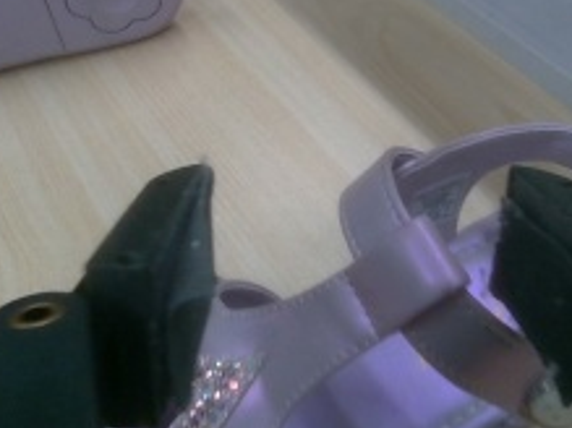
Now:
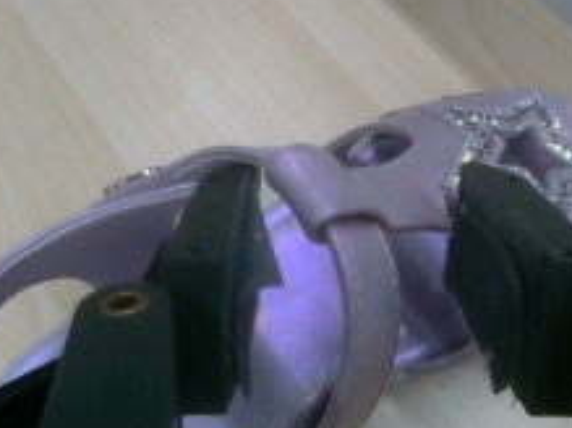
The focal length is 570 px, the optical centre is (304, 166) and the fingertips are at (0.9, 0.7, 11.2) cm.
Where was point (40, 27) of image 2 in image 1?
[98, 198]
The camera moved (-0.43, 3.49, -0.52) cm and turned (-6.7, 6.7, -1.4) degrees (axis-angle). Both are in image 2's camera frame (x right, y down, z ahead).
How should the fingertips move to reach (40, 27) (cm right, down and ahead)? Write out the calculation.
Match in image 1: (98, 198)
Lens distortion: small
Without the rotation = (98, 198) rotated by (6.7, -6.7, 1.4) degrees = (19, 125)
Parallax in y = 125 − 27 = 98 px
Pixels from centre = 125 − 166 = -41 px
Depth = (focal length × move down − pixels from centre × move ahead) ÷ parallax = (570 × 3.49 − (-41) × (-0.52)) ÷ 98 = (1989.3 − 21.32) ÷ 98 = 1967.98 ÷ 98 = 20.1 cm
Right of the camera = (x − centre x) × depth ÷ focal length = (40 − 304) × 20.1 ÷ 570 = -9.3 cm
Down from the camera = (y − centre y) × depth ÷ focal length = (27 − 166) × 20.1 ÷ 570 = -4.9 cm
Offset = (right, down, depth) − fingertips = (-9.3, -4.9, 20.1) − (0.9, 0.7, 11.2) = (-10.2, -5.6, 8.9) cm
If I closed now, would that point be between the fingertips? no
